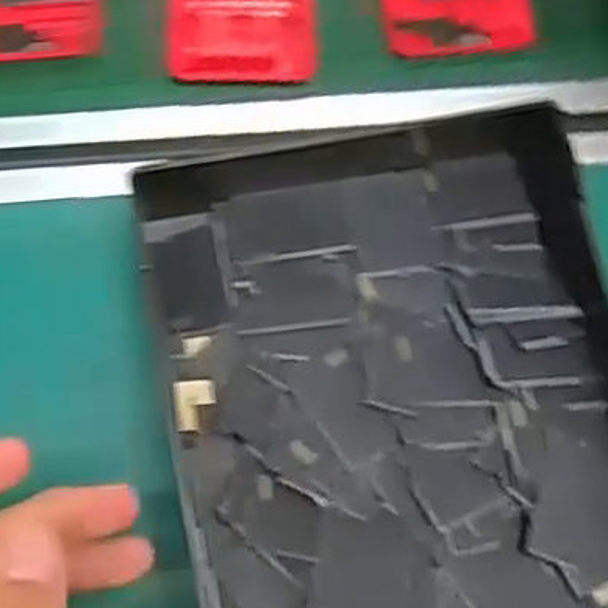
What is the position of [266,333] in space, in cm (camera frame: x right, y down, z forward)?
(-1.4, 1.1, 38.8)

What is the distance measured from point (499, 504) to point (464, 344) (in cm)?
5.6

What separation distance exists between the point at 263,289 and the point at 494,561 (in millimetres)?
121

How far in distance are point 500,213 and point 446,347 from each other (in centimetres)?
6.2

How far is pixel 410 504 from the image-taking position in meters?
0.37

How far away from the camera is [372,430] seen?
374mm

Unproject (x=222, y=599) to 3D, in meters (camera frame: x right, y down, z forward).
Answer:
(-0.027, 0.096, 0.349)

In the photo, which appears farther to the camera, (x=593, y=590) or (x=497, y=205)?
(x=497, y=205)

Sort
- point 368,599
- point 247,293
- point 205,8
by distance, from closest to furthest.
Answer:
point 368,599 → point 247,293 → point 205,8

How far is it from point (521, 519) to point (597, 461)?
3.4 cm

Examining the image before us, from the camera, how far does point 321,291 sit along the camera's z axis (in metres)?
0.40

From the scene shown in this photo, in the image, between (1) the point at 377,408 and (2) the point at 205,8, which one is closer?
(1) the point at 377,408

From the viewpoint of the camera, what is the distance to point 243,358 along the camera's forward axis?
0.39 m

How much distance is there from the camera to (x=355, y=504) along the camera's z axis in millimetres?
365

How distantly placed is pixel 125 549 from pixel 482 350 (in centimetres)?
15.0

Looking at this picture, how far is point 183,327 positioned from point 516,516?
0.438ft

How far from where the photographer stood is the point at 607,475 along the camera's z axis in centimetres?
38.0

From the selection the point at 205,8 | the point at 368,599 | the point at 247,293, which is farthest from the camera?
the point at 205,8

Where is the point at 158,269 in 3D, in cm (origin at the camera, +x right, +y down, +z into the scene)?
(-5.7, -1.4, 40.9)

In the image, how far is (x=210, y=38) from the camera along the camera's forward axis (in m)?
0.45

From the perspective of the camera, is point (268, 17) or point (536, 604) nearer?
point (536, 604)

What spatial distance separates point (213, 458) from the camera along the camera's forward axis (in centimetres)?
36.9

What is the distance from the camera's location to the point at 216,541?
353 millimetres
